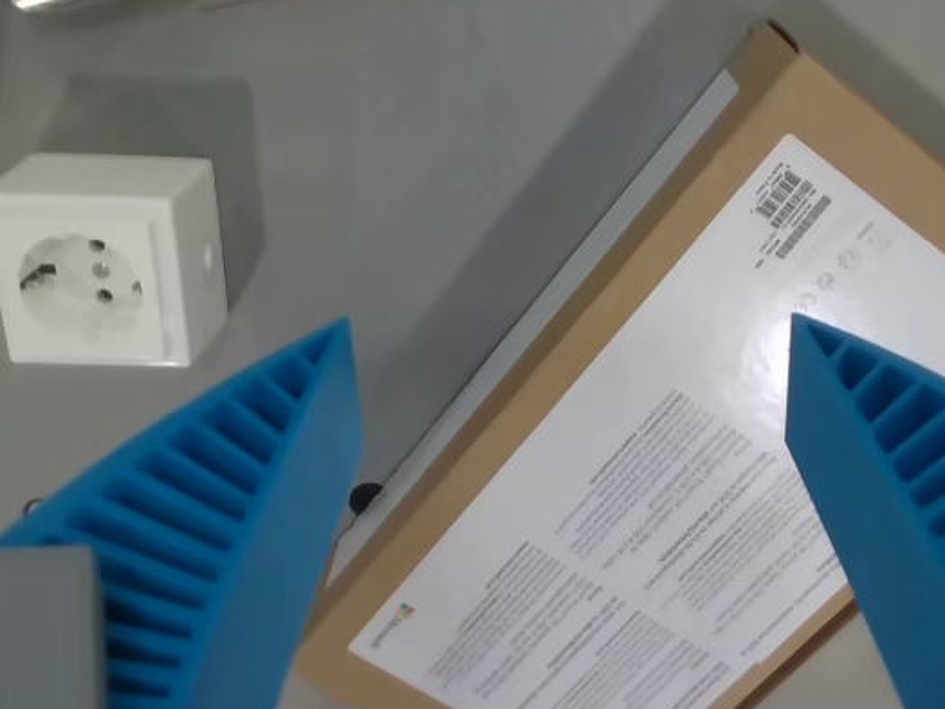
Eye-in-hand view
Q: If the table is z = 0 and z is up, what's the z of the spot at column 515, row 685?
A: roughly 57mm
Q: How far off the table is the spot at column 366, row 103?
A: roughly 0mm
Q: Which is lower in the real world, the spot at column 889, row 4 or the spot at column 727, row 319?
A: the spot at column 889, row 4
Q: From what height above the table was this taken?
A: roughly 385mm
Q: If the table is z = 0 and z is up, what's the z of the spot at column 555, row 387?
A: roughly 58mm
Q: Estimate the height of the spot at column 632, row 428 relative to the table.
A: roughly 60mm
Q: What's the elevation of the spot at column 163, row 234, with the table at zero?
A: roughly 48mm
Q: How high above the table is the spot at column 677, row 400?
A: roughly 60mm
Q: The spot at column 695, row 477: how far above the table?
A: roughly 59mm
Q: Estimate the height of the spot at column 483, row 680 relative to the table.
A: roughly 57mm
